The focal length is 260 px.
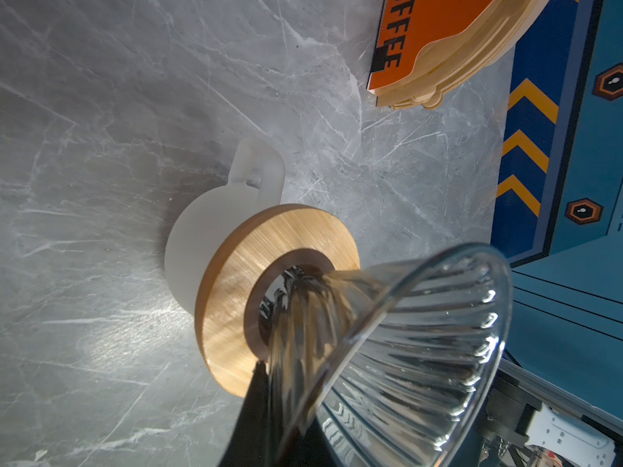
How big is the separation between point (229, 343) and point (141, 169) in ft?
0.396

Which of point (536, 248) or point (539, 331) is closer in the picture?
point (536, 248)

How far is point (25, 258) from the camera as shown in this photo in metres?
0.130

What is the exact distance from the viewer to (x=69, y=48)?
123 mm

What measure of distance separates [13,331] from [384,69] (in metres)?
0.340

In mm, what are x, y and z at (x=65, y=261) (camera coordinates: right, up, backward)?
(-151, -16, -142)

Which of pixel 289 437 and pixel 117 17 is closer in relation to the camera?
pixel 289 437

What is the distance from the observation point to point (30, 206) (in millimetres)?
126

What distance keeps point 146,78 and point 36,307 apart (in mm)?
147

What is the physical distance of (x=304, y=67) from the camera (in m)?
0.219

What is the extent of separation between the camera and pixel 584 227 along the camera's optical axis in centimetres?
54.6

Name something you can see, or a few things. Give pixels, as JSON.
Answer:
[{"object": "dripper", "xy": [418, 343]}]

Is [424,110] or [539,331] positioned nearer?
[424,110]

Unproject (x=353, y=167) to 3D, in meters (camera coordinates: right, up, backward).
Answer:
(0.042, 0.066, -0.285)

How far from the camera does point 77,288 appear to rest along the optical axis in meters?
0.149

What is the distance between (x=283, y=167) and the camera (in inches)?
9.00

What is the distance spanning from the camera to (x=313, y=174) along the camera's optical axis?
253 mm

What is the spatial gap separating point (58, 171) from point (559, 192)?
28.86 inches
